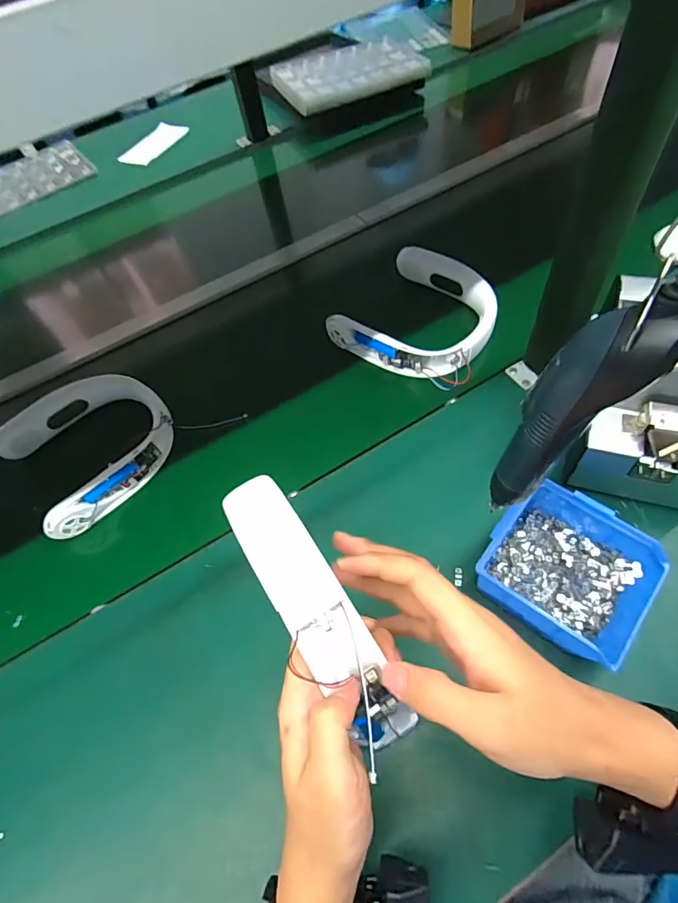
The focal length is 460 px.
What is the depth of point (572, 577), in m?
0.397
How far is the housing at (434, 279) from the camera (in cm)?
66.5
